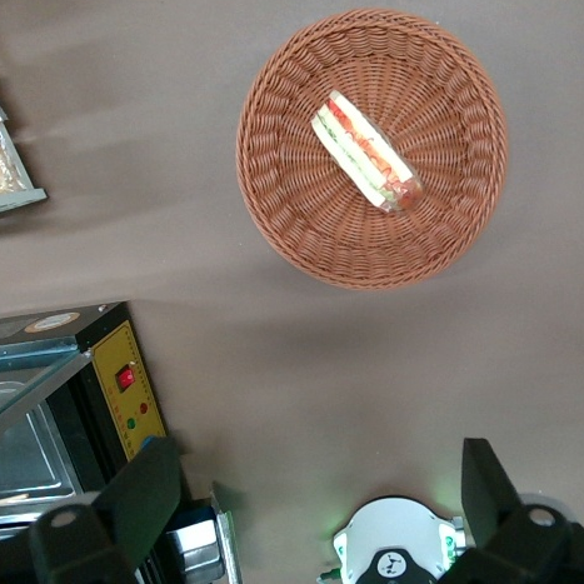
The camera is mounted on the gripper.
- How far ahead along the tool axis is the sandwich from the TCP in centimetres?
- 32.7cm ahead.
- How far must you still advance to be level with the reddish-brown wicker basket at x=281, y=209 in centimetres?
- Close to 42.9cm.
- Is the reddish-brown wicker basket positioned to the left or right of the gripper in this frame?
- Should be left.
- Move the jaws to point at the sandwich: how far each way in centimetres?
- Move 2.0cm to the right and 13.3cm up.
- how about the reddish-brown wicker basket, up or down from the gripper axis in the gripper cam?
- Nudge it up.
